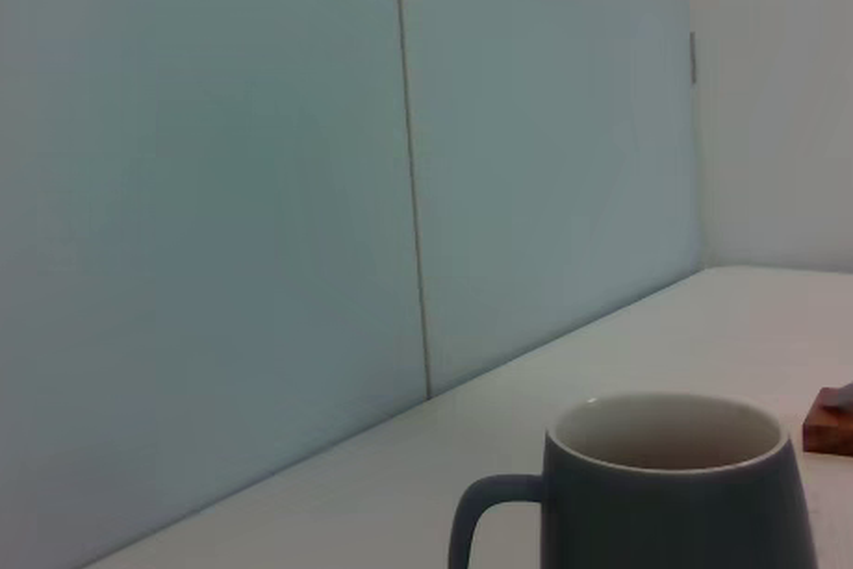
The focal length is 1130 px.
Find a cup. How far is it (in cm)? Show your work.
Location: (659, 480)
Edges: (477, 482), (800, 482)
Apparent span = 800 - 477 = 323 px
Physical span: about 10.4 cm
Distance = focal length * physical span / apparent span = 1130 * 10.4 / 323 = 36.4 cm
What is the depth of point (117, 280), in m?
0.543
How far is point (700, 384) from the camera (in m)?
0.685
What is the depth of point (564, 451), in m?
0.380
